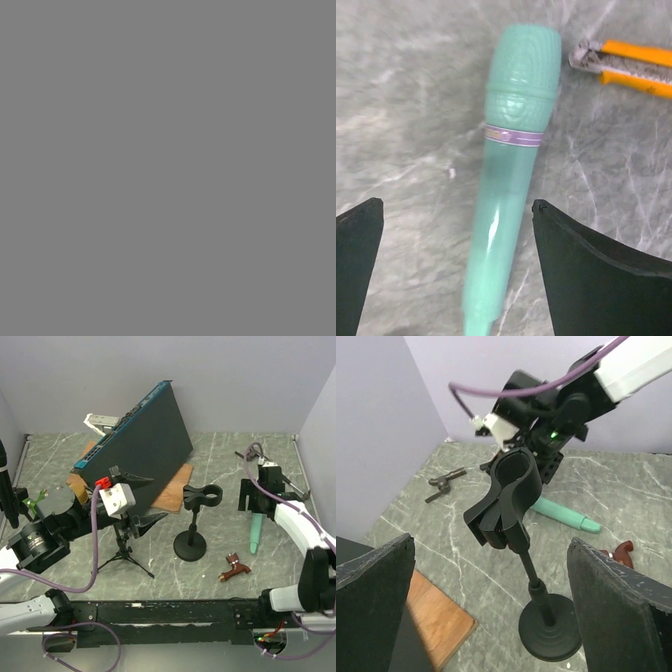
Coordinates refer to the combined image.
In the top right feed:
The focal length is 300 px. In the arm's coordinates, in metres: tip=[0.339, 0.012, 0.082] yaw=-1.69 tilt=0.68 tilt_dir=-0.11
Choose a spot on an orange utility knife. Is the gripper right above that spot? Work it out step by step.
Orange utility knife: at (670, 69)
Where the gripper would land: (461, 171)
Error right in the image ≈ 0.142 m
Error up in the image ≈ 0.072 m
Image right, in the arm's axes = (cos(yaw), sin(yaw)) = (cos(-1.69), sin(-1.69)) = (-0.119, -0.993)
Image up, in the arm's axes = (-sin(yaw), cos(yaw)) = (0.993, -0.119)
Move = error right · image right + error up · image up = 0.142 · (-0.119, -0.993) + 0.072 · (0.993, -0.119) = (0.055, -0.150) m
Goal = tip + move = (0.339, 0.012) + (0.055, -0.150) = (0.394, -0.138) m
Distance to move = √(0.055² + (-0.150)²) = 0.160 m
Lined up (within 0.02 m)? 0.160 ≥ 0.02, so no
